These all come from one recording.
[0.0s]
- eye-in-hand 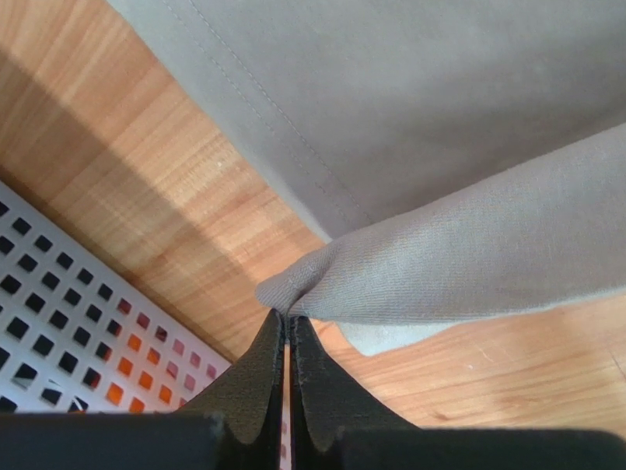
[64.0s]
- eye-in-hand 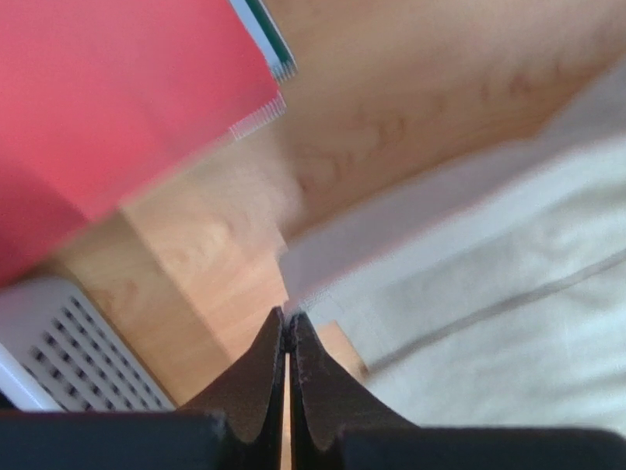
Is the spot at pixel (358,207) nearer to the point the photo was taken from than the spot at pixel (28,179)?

no

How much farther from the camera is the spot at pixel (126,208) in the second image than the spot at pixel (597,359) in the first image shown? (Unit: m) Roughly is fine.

0.04

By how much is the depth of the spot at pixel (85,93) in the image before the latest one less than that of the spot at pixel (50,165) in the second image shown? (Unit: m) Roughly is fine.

0.04

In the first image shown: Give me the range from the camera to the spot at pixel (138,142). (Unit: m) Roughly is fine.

0.19

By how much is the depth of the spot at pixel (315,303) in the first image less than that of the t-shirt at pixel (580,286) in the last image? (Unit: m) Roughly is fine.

0.12

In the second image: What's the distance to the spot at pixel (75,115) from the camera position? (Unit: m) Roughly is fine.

0.21

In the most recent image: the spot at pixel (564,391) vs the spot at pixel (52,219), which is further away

spot at pixel (564,391)

